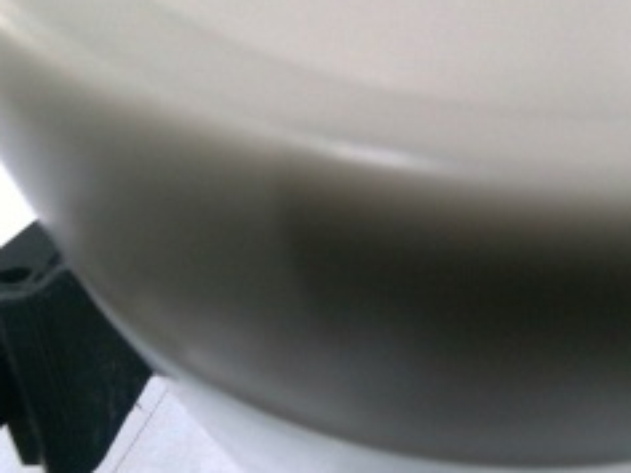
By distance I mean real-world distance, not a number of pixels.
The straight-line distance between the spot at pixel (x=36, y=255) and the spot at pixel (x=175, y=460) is 4.7 inches.
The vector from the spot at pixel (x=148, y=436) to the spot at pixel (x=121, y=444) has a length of 0.3 inches.
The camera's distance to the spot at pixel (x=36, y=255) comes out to 3.3 inches.
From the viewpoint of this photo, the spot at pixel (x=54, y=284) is 3.1 inches away.
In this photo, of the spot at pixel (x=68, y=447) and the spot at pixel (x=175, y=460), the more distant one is the spot at pixel (x=175, y=460).
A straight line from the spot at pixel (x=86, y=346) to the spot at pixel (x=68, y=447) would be 0.5 inches long.
